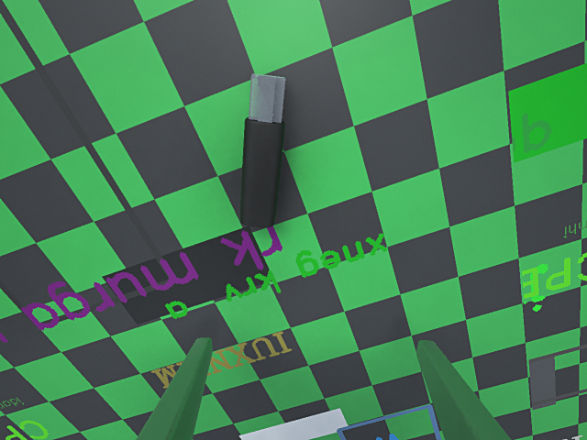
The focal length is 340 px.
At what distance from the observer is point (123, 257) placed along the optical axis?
151 mm

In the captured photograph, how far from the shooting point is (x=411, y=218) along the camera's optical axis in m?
0.148

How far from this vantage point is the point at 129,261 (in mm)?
152

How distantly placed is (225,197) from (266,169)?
0.088 ft

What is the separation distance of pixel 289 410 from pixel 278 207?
131 millimetres

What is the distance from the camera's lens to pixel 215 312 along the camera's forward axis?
0.166m

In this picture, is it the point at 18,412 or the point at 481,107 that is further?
the point at 18,412

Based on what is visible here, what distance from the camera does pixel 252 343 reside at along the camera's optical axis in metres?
0.175

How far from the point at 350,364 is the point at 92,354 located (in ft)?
0.450

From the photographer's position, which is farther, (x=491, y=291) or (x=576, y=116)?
(x=491, y=291)

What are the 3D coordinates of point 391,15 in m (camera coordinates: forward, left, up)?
(0.115, -0.033, 0.070)

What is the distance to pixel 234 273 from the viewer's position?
15.7cm

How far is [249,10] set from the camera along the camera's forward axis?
0.113m

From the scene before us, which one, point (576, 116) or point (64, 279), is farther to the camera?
point (64, 279)

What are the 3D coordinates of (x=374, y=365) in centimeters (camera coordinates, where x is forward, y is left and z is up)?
(18.6, -4.5, -8.1)

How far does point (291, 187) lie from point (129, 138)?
0.215ft

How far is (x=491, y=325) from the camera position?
177 millimetres

